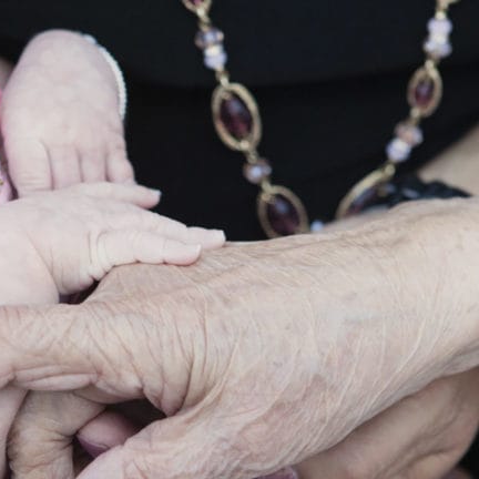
The oval amber bead at (236, 116): how wide? In metres, please.
0.014 m
How big is the oval amber bead at (236, 116) along its longest side? In metres, please.
0.021 m
Please tell me the depth of the oval amber bead at (236, 116) as seen from the camera. In metres, please.
0.429 m
